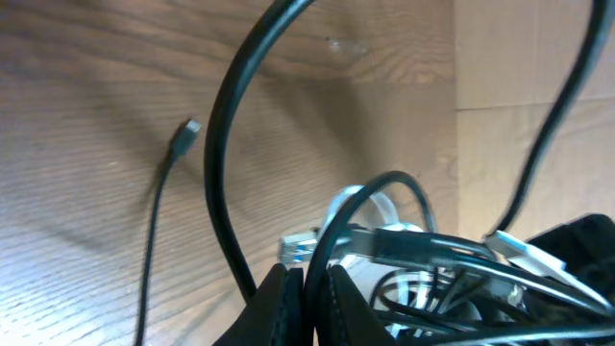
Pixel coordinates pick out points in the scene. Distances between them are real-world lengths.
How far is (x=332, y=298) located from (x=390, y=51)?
50.6 cm

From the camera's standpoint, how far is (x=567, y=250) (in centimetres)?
19.7

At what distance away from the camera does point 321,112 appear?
370 millimetres

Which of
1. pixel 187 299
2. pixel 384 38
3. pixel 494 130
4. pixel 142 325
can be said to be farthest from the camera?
pixel 494 130

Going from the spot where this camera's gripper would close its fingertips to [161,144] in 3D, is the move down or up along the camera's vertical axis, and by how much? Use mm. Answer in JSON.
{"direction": "up", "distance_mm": 55}

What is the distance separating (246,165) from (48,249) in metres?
0.151

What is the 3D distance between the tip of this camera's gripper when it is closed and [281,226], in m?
0.231

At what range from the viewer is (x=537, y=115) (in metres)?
0.730

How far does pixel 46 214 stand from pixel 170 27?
0.148 m

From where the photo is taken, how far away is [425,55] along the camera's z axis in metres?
0.636

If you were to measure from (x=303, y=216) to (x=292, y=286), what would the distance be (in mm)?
267

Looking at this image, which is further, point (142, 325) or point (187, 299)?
point (187, 299)

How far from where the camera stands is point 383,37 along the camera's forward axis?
490 mm

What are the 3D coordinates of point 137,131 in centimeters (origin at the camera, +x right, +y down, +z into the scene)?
(-11.8, -2.9, 21.2)

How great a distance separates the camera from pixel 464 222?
2.865 ft

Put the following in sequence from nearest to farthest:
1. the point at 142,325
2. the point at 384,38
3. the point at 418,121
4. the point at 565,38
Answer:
the point at 142,325 → the point at 384,38 → the point at 418,121 → the point at 565,38

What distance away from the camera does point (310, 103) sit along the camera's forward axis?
354 millimetres

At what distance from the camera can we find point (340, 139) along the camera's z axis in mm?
403

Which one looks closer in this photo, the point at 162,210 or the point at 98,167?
the point at 98,167

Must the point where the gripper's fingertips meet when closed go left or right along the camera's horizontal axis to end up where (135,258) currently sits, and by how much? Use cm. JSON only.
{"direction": "left", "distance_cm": 11.9}

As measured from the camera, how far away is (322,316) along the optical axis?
7.9 cm

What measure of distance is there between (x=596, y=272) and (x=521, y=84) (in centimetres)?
70.7

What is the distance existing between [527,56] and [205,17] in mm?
766

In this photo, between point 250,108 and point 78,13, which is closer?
point 78,13

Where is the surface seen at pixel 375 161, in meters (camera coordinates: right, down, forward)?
(0.100, -0.018, 0.478)

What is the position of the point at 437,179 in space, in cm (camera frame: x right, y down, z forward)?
(29.2, 1.3, 71.3)

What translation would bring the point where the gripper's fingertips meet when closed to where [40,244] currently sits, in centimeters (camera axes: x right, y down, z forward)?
(-15.1, 0.6, 7.8)
